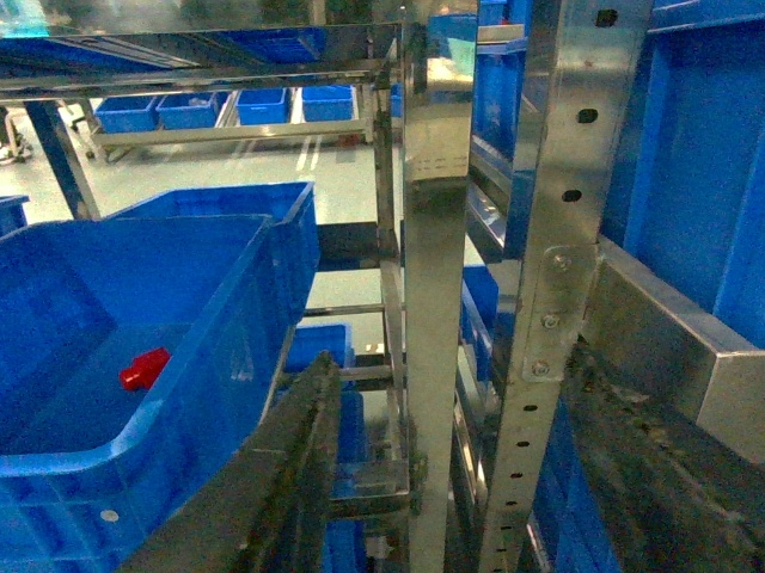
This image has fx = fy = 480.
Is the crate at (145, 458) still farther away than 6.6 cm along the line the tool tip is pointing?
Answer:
Yes
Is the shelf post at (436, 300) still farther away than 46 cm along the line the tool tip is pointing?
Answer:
No
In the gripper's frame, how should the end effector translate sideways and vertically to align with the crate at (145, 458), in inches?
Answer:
In the gripper's frame, pointing the fingers straight at the crate at (145, 458) calls for a shift of 6.1 in left and 6.0 in down.
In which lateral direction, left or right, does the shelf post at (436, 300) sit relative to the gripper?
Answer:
Confirmed: right.
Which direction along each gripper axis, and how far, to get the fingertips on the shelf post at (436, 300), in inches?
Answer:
It's 0.8 in right, 3.5 in down and 7.8 in forward in the gripper's frame.
